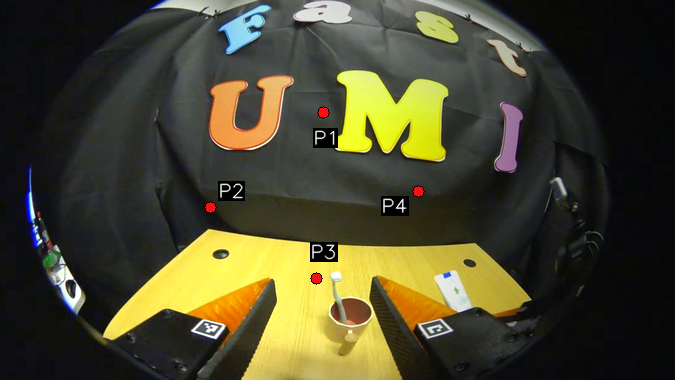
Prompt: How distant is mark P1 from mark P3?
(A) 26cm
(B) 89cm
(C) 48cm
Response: C

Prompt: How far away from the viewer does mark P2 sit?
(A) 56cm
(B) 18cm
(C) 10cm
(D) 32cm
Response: A

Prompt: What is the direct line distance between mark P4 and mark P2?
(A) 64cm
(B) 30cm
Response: A

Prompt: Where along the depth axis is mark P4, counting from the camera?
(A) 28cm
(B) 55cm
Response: B

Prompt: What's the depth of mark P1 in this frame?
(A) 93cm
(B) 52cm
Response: B

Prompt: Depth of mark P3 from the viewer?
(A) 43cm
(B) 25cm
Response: A

